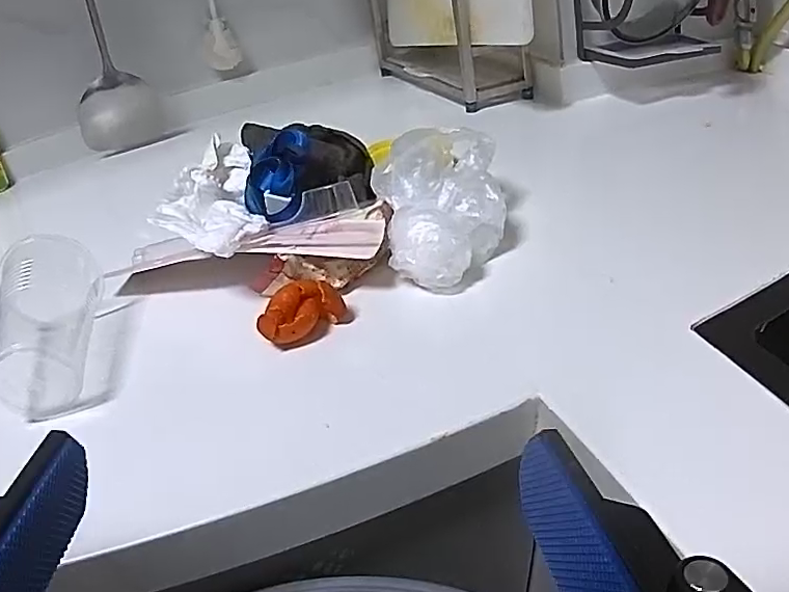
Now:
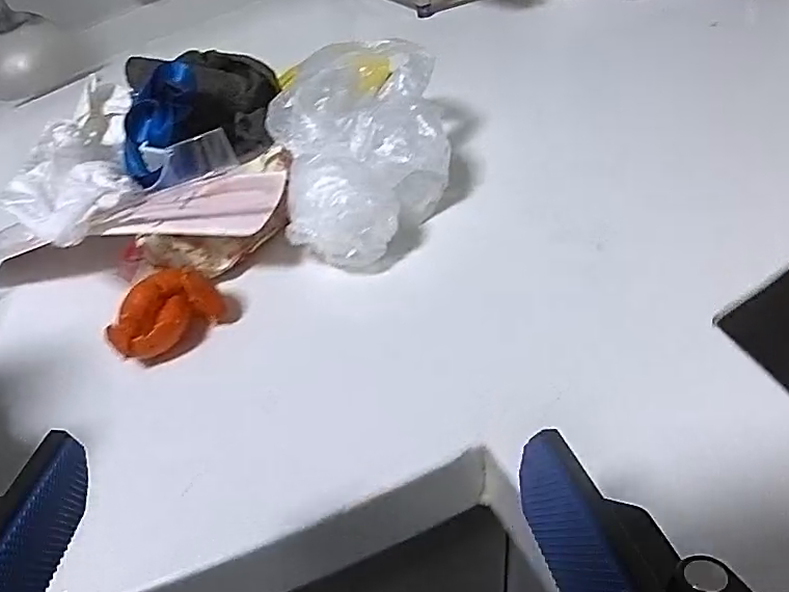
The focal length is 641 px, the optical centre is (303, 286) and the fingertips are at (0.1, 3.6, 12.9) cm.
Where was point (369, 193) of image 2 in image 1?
[453, 235]
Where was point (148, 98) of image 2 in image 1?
[272, 156]
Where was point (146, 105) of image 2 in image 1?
[271, 162]
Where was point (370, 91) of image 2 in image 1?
[449, 165]
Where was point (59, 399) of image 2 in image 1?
[207, 373]
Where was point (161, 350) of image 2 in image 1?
[298, 337]
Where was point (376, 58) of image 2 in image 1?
[448, 141]
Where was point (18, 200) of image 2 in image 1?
[173, 221]
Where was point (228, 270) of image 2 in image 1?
[342, 287]
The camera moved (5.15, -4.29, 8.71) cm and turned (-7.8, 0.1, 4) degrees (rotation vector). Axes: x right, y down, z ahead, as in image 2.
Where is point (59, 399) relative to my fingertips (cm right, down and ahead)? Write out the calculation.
Match in image 1: (207, 373)
Lens distortion: too large to triangulate
Depth ≈ 24.7 cm
Right of the camera ≈ -10.0 cm
Down from the camera ≈ 4.6 cm
Offset = (right, down, depth) - fingertips = (-10.0, 4.6, 24.7) - (0.1, 3.6, 12.9) = (-10.1, 1.0, 11.8) cm
Between the fingers? no
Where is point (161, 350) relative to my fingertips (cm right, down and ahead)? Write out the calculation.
Match in image 1: (298, 337)
Lens distortion: small
Corrected for the turn = (298, 337) rotated by (7.8, -0.1, -4) degrees = (297, 250)
Shift in x = 297 - 161 = 136 px
Pixels from centre = 297 - 303 = -6 px
Depth = (focal length × move right - pixels from centre × move ahead) / shift = (641 × 5.15 - (-6) × 8.71) / 136 = (3301.15 - (-52.26)) / 136 = 3353.41 / 136 = 24.7 cm
Right of the camera ≈ -5.6 cm
Down from the camera ≈ 2.5 cm
Offset = (right, down, depth) - fingertips = (-5.6, 2.5, 24.7) - (0.1, 3.6, 12.9) = (-5.7, -1.1, 11.8) cm
Between the fingers? no
